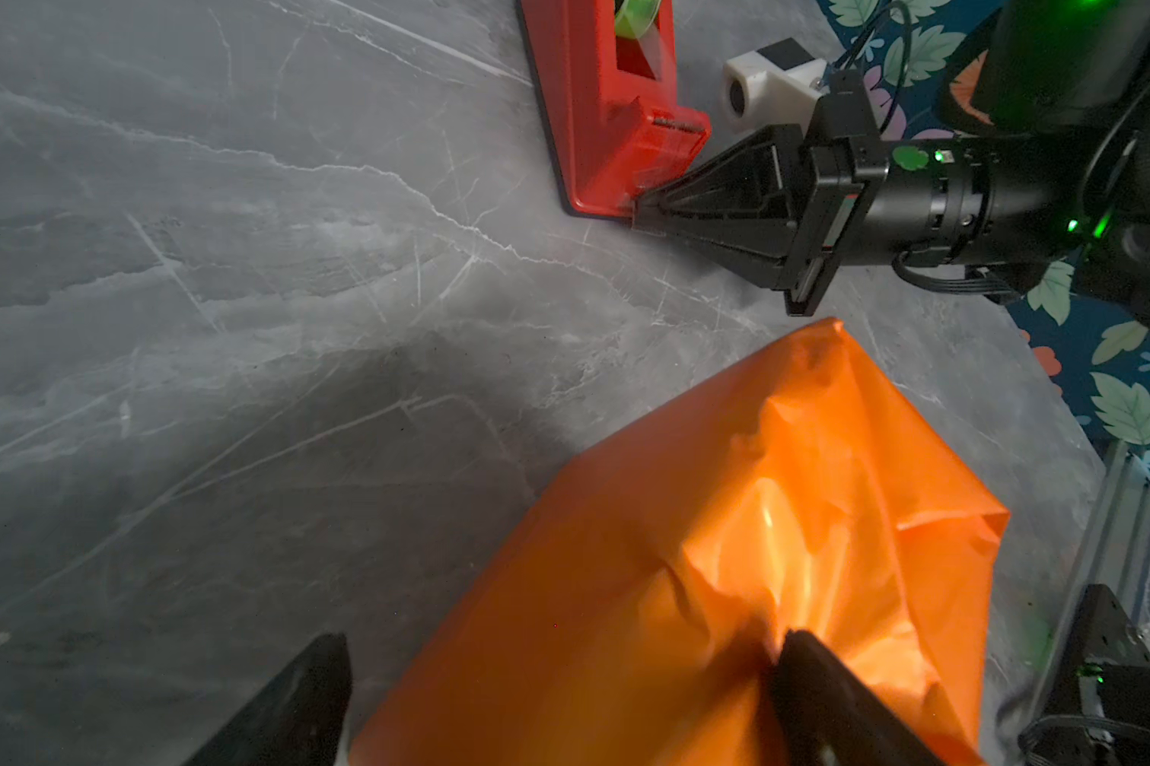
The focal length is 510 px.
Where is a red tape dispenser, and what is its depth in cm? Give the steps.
Location: (593, 0)
Endpoints: (536, 78), (673, 41)
Apparent size = sqrt((673 - 536)^2 + (78 - 41)^2) = 142 px
Real size ≈ 7.7 cm
Distance from the camera = focal length * real size / apparent size = 510 * 7.7 / 142 = 27.7 cm
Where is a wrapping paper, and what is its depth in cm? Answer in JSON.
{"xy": [781, 504], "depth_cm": 10.0}
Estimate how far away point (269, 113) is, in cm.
21.4
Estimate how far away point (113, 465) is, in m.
0.156
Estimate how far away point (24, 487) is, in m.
0.146
